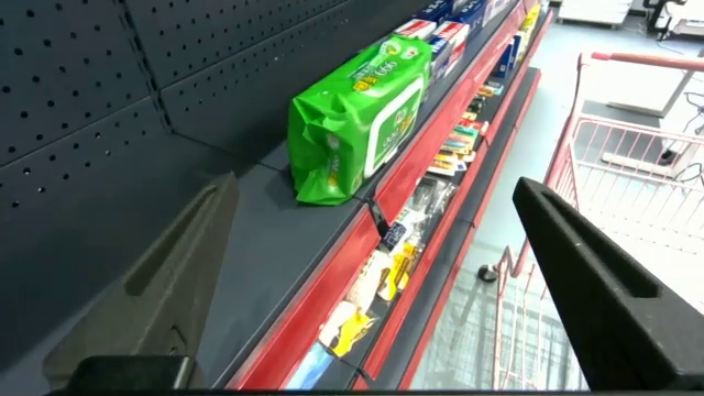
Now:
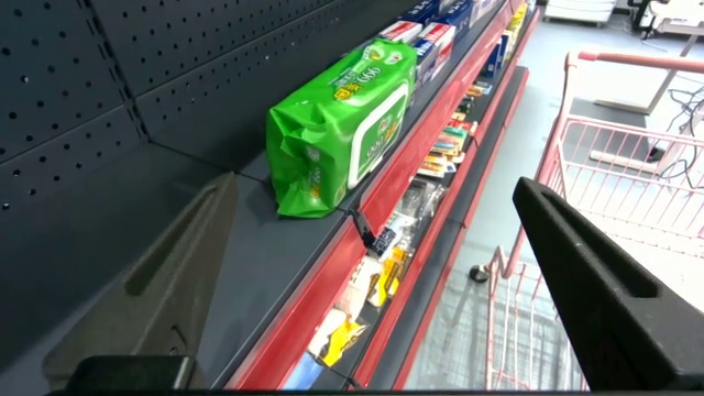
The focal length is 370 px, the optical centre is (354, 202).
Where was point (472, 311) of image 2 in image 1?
[480, 310]
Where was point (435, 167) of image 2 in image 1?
[445, 165]
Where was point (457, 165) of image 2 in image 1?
[467, 164]
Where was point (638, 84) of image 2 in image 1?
[652, 85]
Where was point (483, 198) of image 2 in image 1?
[493, 198]
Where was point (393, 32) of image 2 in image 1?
[407, 30]
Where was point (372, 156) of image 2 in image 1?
[387, 147]
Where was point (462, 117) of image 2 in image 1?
[473, 116]
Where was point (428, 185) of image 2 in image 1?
[439, 183]
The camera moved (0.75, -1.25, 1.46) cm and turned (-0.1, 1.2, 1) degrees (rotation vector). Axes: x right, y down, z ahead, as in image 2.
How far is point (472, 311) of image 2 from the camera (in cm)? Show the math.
Same point in image 1: (480, 310)
Lens distortion: small
Corrected for the turn = (480, 310) rotated by (0.1, -1.2, -1) degrees = (473, 306)
Disparity in y = 306 - 311 = -5 px, too small to triangulate
Depth ≈ 128.7 cm
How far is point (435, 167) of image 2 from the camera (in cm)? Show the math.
Same point in image 1: (445, 165)
Lens distortion: small
Corrected for the turn = (445, 165) rotated by (0.1, -1.2, -1) degrees = (436, 163)
Disparity in y = 163 - 167 = -4 px, too small to triangulate
Depth ≈ 103.6 cm
